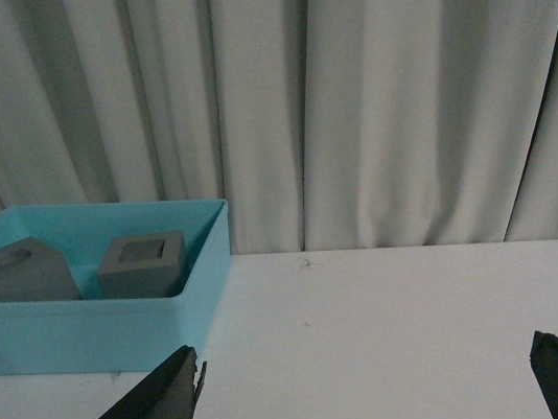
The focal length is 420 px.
(1) Which side of the square-recess cube at pixel [142, 265] do I nudge, right or left, so it ends up closer to the middle of the image?
Solution: Left
(2) Would cropping away the right half of this picture keep the square-recess cube at pixel [142, 265] in view?
Solution: Yes
